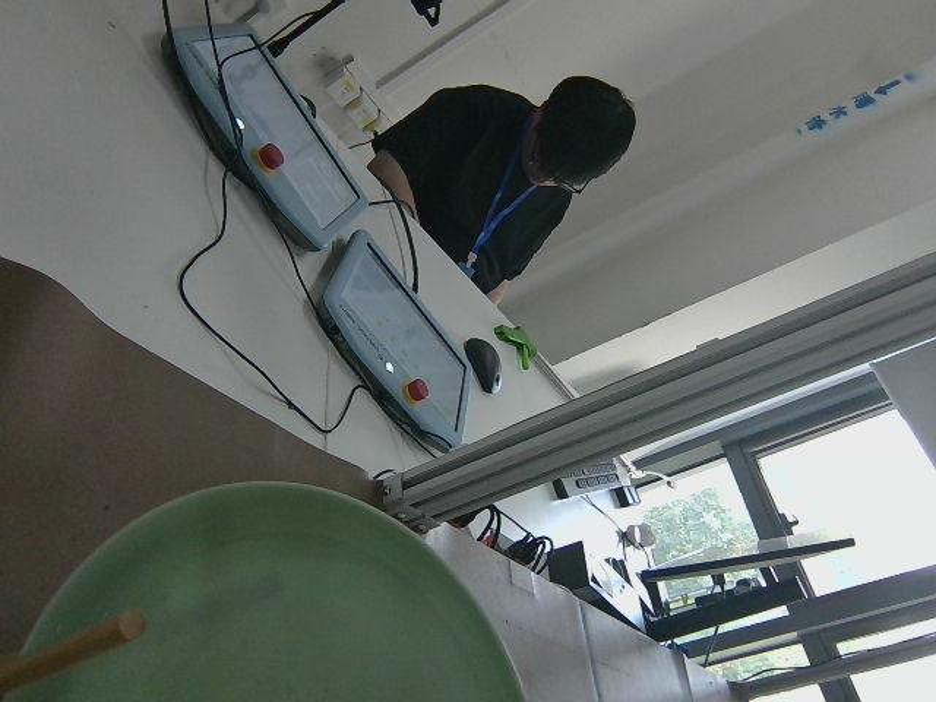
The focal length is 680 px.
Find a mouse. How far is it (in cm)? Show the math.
Position in the image: (483, 364)
Edges: (474, 338), (498, 390)
Span in pixels = √((498 - 474)² + (390 - 338)²) = 57 px
Actual span ≈ 10.3 cm
Depth = focal length × actual span / span in pixels = 680 × 10.3 / 57 = 122.9 cm
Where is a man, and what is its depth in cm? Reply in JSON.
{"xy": [505, 163], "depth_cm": 149.9}
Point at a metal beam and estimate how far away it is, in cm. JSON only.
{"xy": [657, 423], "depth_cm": 53.2}
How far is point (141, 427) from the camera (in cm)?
42.8
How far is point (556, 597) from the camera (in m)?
0.860
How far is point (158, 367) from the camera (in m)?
0.460
